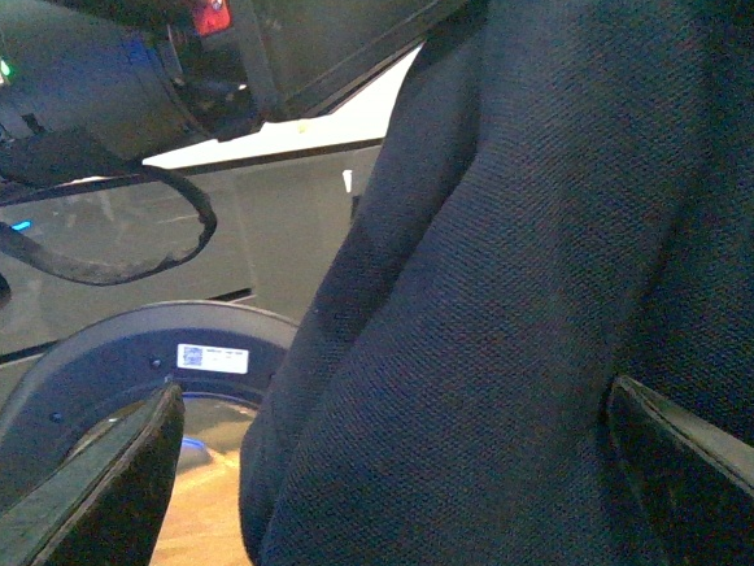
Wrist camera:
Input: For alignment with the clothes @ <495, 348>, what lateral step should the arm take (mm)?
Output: Right 17 millimeters
